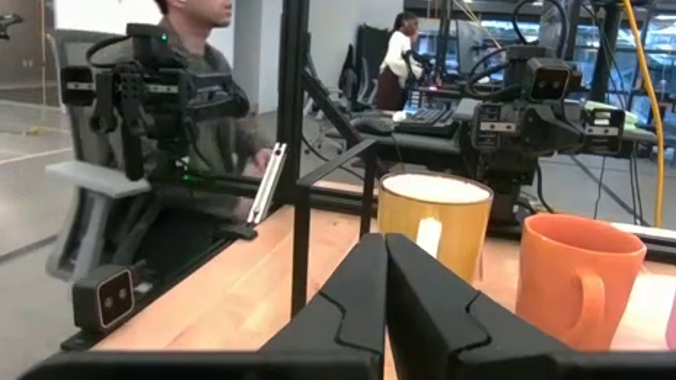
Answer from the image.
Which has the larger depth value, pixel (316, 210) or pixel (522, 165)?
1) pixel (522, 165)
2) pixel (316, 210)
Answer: 2) pixel (316, 210)
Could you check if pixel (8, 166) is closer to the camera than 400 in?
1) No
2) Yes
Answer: 2) Yes
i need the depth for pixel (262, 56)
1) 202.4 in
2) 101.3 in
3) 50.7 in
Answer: 1) 202.4 in
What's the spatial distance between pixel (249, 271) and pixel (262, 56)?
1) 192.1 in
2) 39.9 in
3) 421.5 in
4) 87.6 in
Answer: 1) 192.1 in
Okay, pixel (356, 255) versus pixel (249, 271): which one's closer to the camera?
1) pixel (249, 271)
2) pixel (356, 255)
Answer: 2) pixel (356, 255)
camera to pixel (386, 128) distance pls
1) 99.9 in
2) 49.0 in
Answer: 2) 49.0 in
